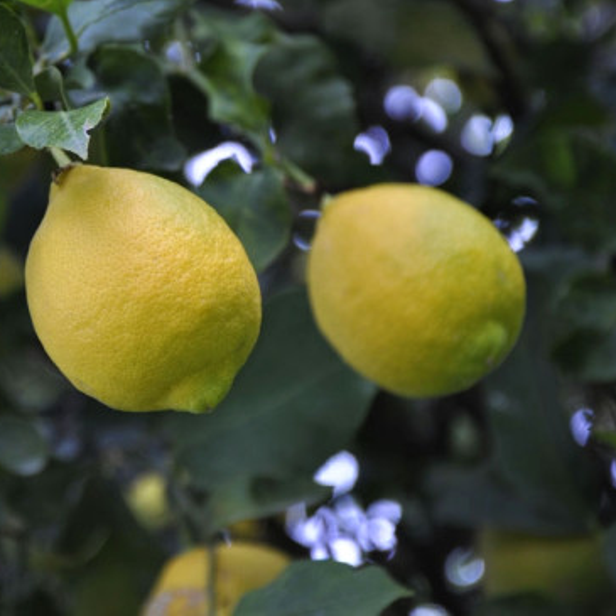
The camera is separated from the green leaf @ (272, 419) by 62.3 cm.
